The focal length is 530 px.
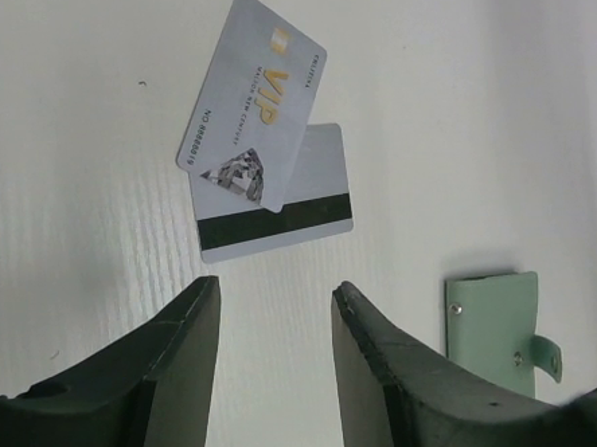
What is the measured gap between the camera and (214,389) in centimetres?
21.7

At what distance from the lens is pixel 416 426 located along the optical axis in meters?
0.06

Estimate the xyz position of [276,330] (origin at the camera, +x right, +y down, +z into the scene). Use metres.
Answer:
(-0.010, 0.049, 0.237)

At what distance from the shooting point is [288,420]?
0.789 feet

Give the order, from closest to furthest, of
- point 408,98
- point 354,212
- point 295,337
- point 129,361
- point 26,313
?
point 129,361 < point 26,313 < point 295,337 < point 354,212 < point 408,98

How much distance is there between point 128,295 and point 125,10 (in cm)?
10.9

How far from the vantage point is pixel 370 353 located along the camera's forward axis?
0.09m

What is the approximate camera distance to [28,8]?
175 millimetres

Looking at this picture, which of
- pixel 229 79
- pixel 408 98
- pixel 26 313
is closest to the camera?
pixel 26 313

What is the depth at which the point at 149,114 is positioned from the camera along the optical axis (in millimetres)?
202

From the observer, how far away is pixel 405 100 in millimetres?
291

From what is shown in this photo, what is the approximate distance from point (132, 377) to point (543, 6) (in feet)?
1.32

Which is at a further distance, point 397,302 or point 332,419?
point 397,302

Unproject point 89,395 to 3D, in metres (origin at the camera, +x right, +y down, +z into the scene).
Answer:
(-0.028, 0.023, 0.069)

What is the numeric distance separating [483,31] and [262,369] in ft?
0.82

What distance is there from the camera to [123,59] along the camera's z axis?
0.641 ft

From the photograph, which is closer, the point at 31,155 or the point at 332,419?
the point at 31,155

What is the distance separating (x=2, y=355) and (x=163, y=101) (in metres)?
0.11

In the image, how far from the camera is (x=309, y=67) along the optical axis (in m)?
0.25

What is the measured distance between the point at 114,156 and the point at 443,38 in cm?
21.1

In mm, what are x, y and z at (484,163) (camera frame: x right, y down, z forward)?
(116, -38, 335)

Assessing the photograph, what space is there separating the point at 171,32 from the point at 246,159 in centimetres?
6.0

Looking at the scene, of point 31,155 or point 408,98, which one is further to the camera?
point 408,98
